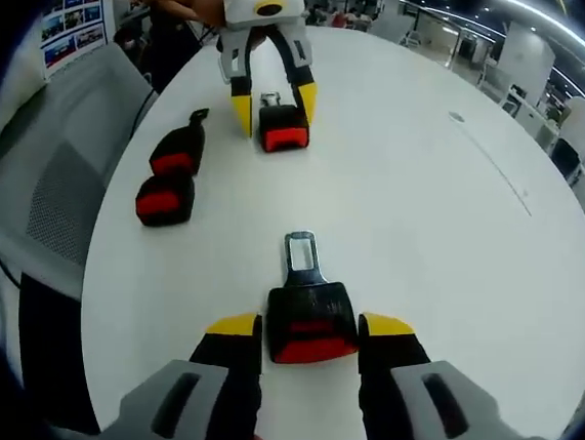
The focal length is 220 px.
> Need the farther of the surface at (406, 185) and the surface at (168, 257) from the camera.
surface at (406, 185)
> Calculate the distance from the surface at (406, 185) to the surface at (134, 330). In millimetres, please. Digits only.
286
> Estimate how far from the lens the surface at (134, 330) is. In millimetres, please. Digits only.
115
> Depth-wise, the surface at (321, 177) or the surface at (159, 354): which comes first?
surface at (159, 354)
